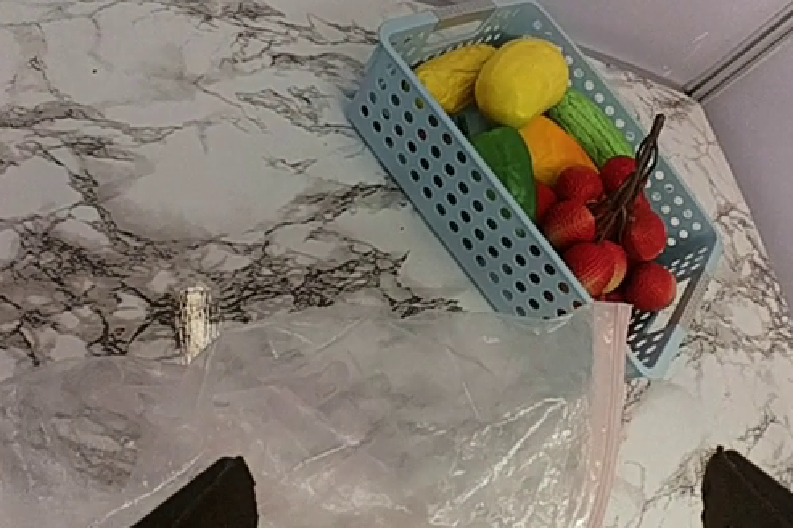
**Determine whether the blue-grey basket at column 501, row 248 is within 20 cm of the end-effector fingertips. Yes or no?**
no

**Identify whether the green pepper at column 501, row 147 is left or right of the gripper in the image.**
Right, no doubt.

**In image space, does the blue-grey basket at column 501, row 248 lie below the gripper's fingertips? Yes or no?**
No.

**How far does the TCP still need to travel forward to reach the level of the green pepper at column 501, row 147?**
Roughly 28.4 cm.

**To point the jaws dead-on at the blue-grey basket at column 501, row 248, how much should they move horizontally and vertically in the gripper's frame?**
It's 1.6 cm right and 7.9 cm down in the gripper's frame.

